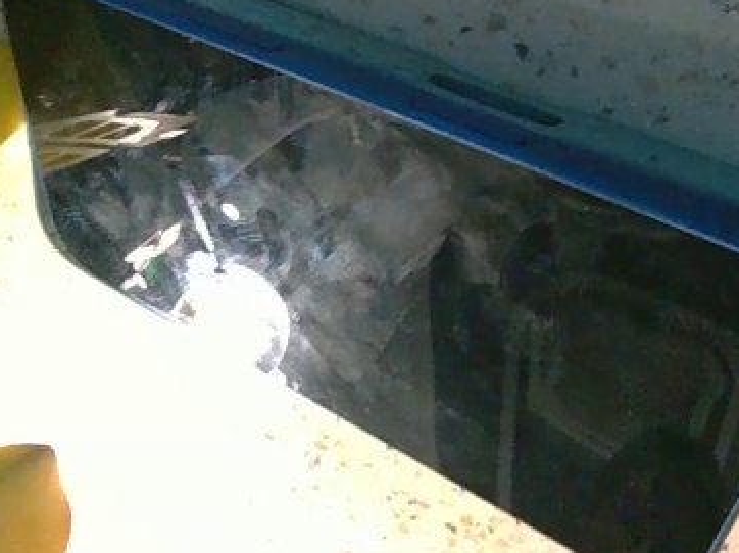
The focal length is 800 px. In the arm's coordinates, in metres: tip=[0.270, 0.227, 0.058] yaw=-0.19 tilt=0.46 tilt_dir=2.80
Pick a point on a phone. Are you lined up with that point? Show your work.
Phone: pixel (562, 307)
Where the gripper would land: (531, 339)
Gap right in the image ≈ 0.005 m
Gap up in the image ≈ 0.007 m
Image right, in the arm's axes = (cos(yaw), sin(yaw)) = (cos(-0.19), sin(-0.19)) = (0.982, -0.189)
Image up, in the arm's axes = (-sin(yaw), cos(yaw)) = (0.189, 0.982)
Move = gap right · image right + gap up · image up = 0.005 · (0.982, -0.189) + 0.007 · (0.189, 0.982) = (0.006, 0.006) m
Target = tip + move = (0.270, 0.227) + (0.006, 0.006) = (0.276, 0.233) m
Length of the move = √(0.006² + 0.006²) = 0.008 m
Lined up (within 0.02 m)? 0.008 < 0.02, so yes
